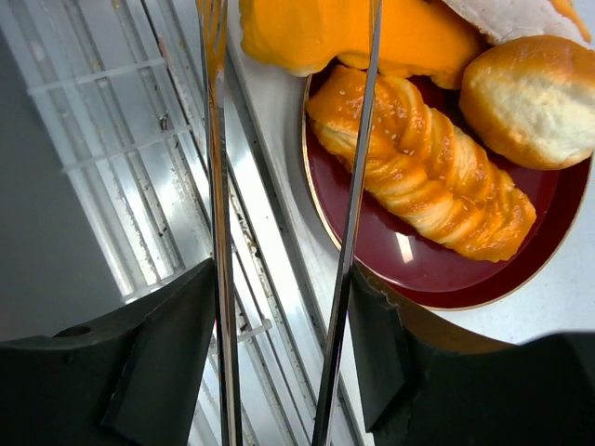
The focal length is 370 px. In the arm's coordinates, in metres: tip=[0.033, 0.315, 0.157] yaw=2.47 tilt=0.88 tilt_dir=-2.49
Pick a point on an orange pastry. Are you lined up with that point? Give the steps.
Orange pastry: pixel (430, 176)
Spot straight below the gripper: (237, 240)
Error right in the image ≈ 0.157 m
Error up in the image ≈ 0.055 m
Image right, in the arm's axes = (cos(yaw), sin(yaw)) = (cos(2.47), sin(2.47)) = (-0.783, 0.622)
Image up, in the arm's axes = (-sin(yaw), cos(yaw)) = (-0.622, -0.783)
Move = error right · image right + error up · image up = 0.157 · (-0.783, 0.622) + 0.055 · (-0.622, -0.783) = (-0.157, 0.055) m
Goal = tip + move = (0.033, 0.315) + (-0.157, 0.055) = (-0.124, 0.370) m
Length of the move = √((-0.157)² + 0.055²) = 0.166 m
Lined up (within 0.02 m)? 0.166 ≥ 0.02, so no
